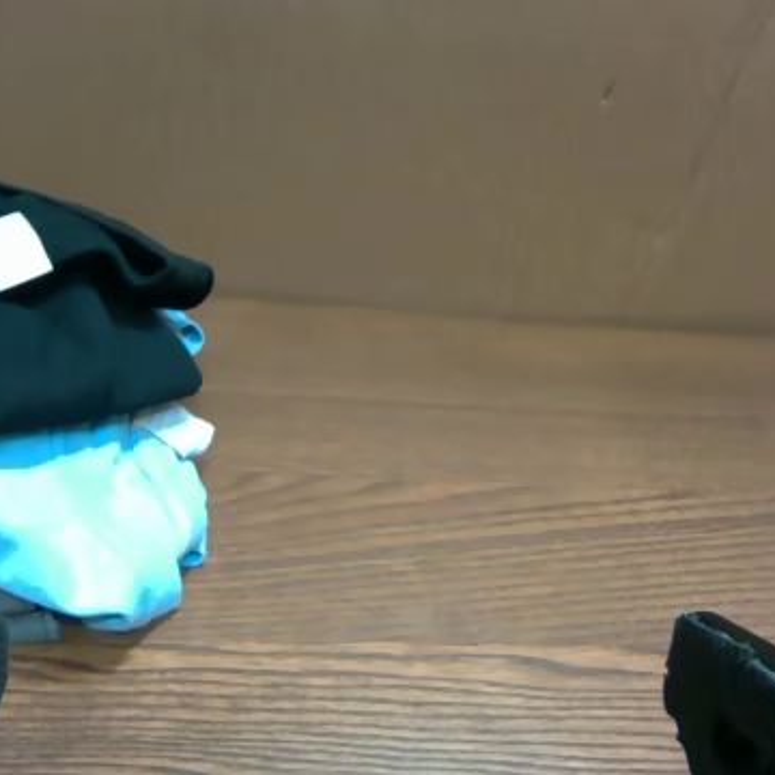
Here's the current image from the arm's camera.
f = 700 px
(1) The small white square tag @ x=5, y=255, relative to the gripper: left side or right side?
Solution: left
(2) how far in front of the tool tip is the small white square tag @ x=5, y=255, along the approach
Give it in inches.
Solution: 8.9
